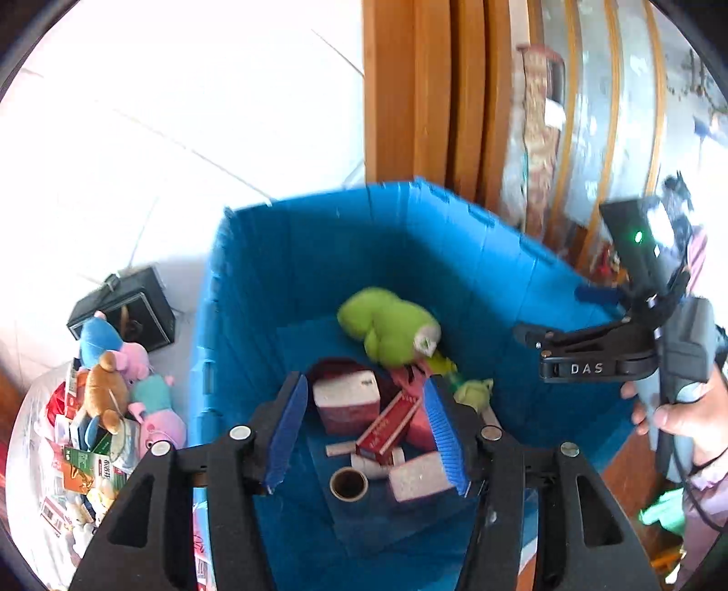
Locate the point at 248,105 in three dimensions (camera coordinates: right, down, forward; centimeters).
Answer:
(-27.1, -49.2, 51.5)

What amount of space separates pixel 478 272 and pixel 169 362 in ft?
2.406

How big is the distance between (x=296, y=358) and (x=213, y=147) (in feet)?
1.809

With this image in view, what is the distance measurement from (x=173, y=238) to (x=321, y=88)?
555 mm

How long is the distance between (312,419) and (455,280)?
365 millimetres

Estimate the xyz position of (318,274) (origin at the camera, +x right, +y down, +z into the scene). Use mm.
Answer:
(-92, -73, 621)

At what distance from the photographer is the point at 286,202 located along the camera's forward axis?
1.682 ft

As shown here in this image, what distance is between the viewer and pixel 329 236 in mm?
581

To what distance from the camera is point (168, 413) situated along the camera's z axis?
0.424 metres

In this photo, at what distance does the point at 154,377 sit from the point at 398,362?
0.516 m

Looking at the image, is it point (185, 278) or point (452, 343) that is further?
point (185, 278)

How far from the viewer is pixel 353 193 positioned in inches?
21.72

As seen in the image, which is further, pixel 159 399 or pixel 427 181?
pixel 427 181

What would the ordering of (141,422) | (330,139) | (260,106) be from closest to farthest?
(141,422) → (260,106) → (330,139)

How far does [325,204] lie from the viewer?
1.782ft

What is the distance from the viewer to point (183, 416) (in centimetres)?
47.5

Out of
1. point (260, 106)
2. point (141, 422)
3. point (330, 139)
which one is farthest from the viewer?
point (330, 139)

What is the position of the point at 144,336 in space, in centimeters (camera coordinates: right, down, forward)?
(-56.4, 7.8, 57.5)

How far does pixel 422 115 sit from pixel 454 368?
24.36 inches

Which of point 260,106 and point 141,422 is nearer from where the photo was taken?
point 141,422

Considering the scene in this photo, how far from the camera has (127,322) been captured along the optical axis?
1.724 ft

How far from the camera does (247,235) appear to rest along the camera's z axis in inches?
20.09

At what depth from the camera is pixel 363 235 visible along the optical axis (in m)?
0.608
